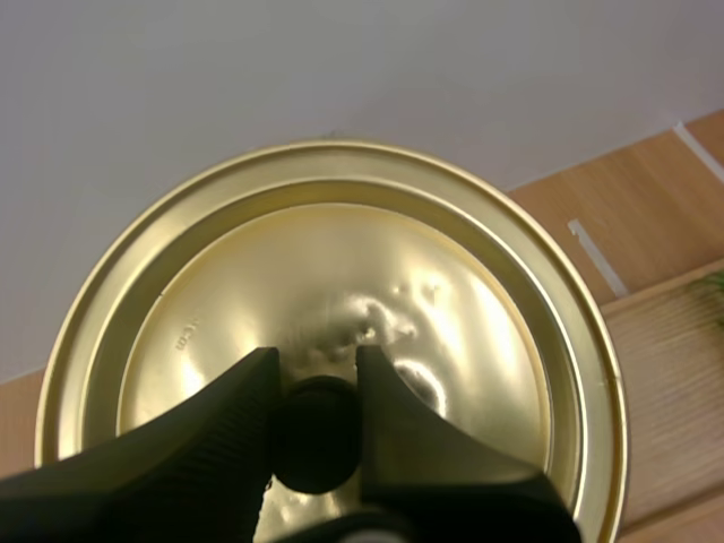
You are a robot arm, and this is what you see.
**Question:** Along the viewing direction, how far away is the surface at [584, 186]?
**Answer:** roughly 45.5 centimetres

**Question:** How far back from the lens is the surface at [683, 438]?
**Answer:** roughly 34.0 centimetres

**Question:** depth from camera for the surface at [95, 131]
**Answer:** roughly 23.0 centimetres

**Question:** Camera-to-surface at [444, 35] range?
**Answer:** roughly 26.2 centimetres

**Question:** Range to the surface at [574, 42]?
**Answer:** roughly 31.0 centimetres

